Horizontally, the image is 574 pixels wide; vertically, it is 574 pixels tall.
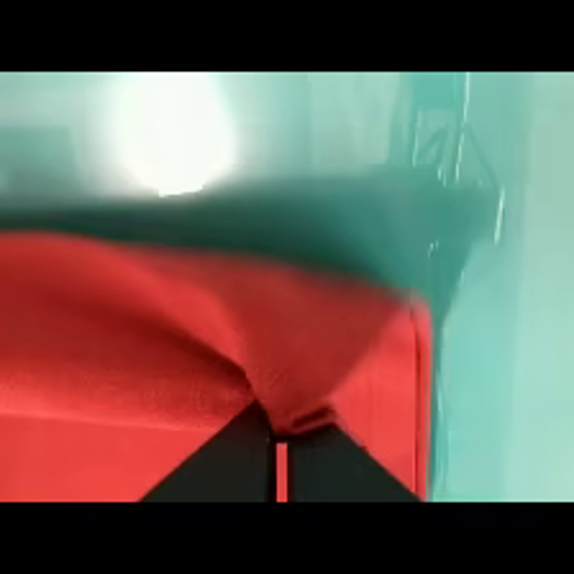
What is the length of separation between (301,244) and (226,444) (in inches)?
4.41

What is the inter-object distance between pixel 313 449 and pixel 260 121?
15.2cm

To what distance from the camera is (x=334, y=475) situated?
118 mm

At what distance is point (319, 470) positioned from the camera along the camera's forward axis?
122 millimetres

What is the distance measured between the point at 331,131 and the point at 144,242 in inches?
3.37

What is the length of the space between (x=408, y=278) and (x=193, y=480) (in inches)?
5.44

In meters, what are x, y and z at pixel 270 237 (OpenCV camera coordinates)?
(0.008, -0.031, 0.223)

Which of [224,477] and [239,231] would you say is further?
[239,231]

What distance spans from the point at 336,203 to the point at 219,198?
1.76 inches

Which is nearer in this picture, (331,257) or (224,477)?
(224,477)

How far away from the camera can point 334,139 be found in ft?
0.76

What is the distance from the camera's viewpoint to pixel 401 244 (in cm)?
21.9

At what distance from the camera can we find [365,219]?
8.56 inches

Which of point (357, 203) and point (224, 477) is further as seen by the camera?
point (357, 203)

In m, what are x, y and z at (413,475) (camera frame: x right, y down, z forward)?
(0.067, 0.064, 0.240)

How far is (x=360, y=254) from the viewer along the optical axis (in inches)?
8.62

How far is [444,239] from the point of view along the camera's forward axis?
0.23 m

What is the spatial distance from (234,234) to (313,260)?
1.26 inches

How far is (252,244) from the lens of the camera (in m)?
0.23

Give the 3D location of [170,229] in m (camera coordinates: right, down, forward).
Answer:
(-0.031, -0.035, 0.231)

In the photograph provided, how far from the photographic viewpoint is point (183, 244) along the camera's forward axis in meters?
0.23
